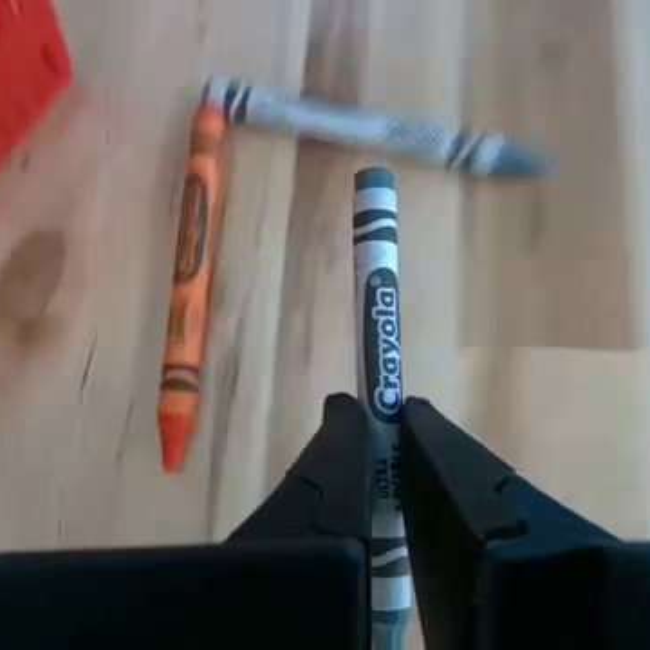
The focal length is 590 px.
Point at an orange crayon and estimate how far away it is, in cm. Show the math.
Location: (203, 204)
Endpoints: (171, 472), (213, 109)
Size in pixels = sqrt((213 - 171)**2 + (472 - 109)**2) = 365 px
Actual size ~ 9.2 cm
Distance from the camera = focal length * actual size / size in pixels = 590 * 9.2 / 365 = 14.9 cm
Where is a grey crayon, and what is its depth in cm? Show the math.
Location: (482, 154)
Endpoints: (204, 96), (547, 167)
Size in pixels = sqrt((547 - 204)**2 + (167 - 96)**2) = 350 px
Actual size ~ 9.2 cm
Distance from the camera = focal length * actual size / size in pixels = 590 * 9.2 / 350 = 15.5 cm
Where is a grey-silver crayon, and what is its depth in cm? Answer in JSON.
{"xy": [374, 192], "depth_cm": 11.2}
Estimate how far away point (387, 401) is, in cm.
9.9
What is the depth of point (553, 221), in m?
0.150
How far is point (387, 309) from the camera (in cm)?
10.5
